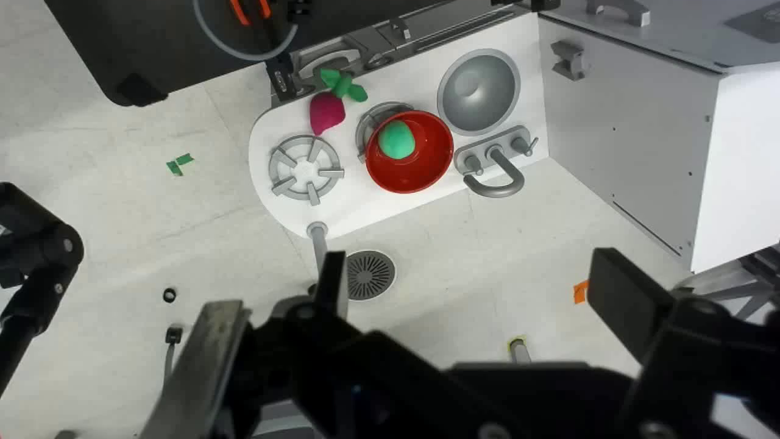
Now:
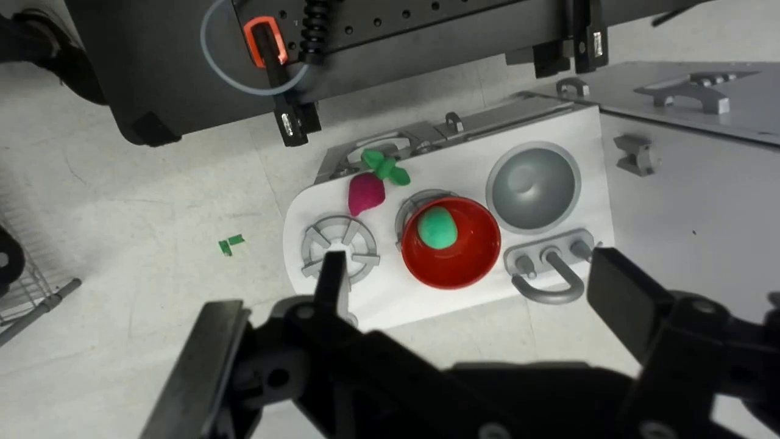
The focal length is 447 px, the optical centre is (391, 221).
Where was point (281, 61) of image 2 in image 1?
[265, 16]
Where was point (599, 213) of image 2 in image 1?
[535, 110]
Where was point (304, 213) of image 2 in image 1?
[269, 136]
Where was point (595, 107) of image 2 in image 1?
[534, 12]
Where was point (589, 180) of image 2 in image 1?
[527, 81]
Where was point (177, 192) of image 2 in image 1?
[110, 115]
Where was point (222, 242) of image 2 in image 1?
[170, 163]
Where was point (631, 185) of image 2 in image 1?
[564, 87]
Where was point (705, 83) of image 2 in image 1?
out of view
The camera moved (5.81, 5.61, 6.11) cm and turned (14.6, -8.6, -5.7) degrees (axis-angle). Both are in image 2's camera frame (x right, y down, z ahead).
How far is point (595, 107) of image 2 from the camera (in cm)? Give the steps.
In image 1: (534, 12)
Lens distortion: small
With the camera's turn undone = (534, 12) rotated by (-14.6, 8.6, 5.7) degrees = (612, 148)
Shift in y = 148 − 107 = 41 px
Pixels from centre = 148 − 221 = -73 px
Depth = (focal length × move down − pixels from centre × move ahead) / shift = (447 × 5.61 − (-73) × 6.11) / 41 = (2507.67 − (-446.03)) / 41 = 2953.7 / 41 = 72.0 cm
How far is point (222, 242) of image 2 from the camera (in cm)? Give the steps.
In image 1: (170, 163)
Lens distortion: small
With the camera's turn undone = (170, 163) rotated by (-14.6, 8.6, 5.7) degrees = (250, 260)
Shift in x = 250 − 222 = 28 px
Pixels from centre = 250 − 391 = -141 px
Depth = (focal length × move right − pixels from centre × move ahead) / shift = (447 × 5.81 − (-141) × 6.11) / 28 = (2597.07 − (-861.51)) / 28 = 3458.58 / 28 = 123.5 cm
